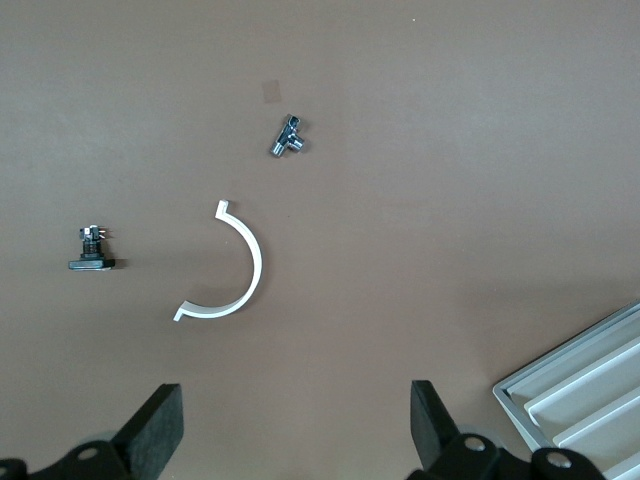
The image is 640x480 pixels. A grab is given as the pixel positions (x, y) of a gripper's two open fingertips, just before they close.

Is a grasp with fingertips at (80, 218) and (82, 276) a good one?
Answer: Yes

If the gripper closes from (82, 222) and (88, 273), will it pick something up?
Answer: Yes

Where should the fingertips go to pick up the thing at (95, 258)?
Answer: [[82, 222], [104, 274]]

